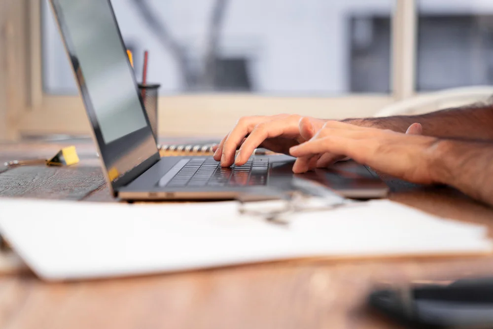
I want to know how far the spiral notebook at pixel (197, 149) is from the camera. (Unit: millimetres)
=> about 965 millimetres
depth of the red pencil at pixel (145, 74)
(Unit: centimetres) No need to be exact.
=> about 99 centimetres
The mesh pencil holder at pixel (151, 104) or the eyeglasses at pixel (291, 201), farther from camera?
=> the mesh pencil holder
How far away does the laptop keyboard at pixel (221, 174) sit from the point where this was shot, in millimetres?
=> about 734 millimetres
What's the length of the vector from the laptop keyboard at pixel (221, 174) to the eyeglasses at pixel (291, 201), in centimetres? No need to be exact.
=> about 16 centimetres
